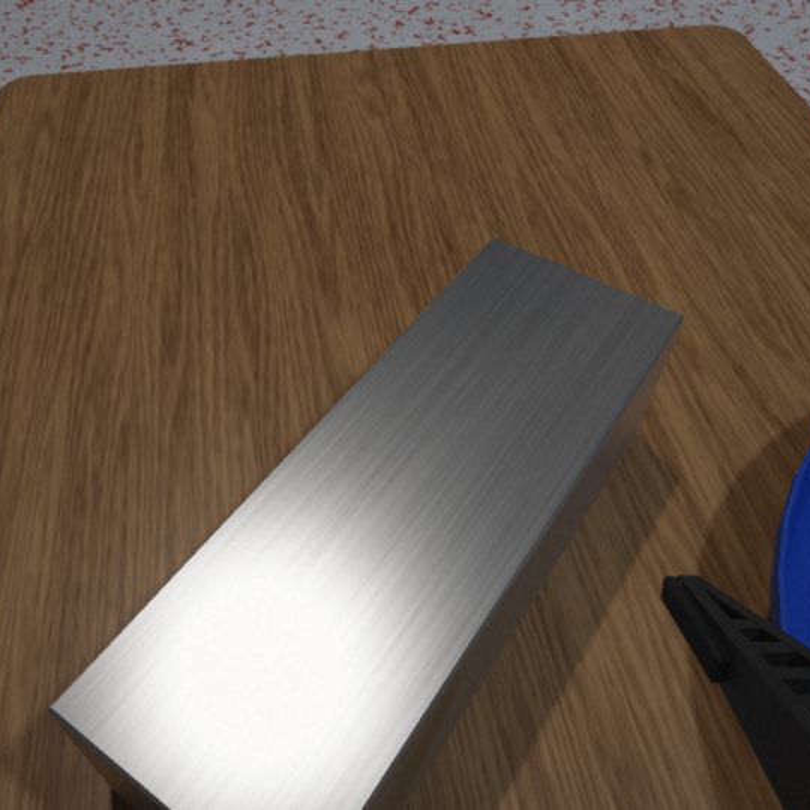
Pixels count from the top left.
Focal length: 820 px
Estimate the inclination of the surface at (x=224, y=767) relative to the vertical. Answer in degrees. 90°
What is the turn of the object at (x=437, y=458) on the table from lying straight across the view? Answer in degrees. 57°
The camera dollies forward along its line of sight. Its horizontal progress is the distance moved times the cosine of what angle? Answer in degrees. 50°
